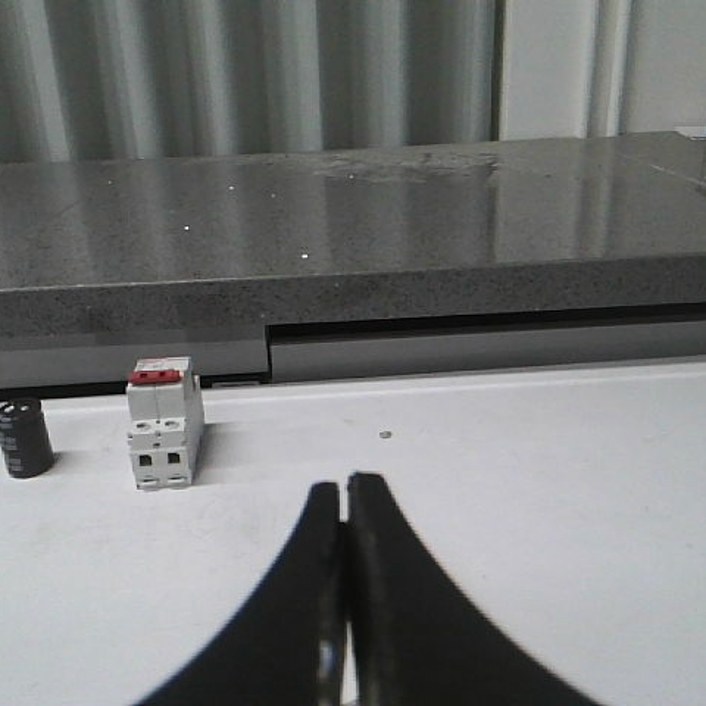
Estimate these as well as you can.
Given the gripper's current pointing direction, how far ahead of the fingertips is the short black cylinder?
about 0.321 meters
Looking at the image, is the short black cylinder situated on the gripper's left or right?
left
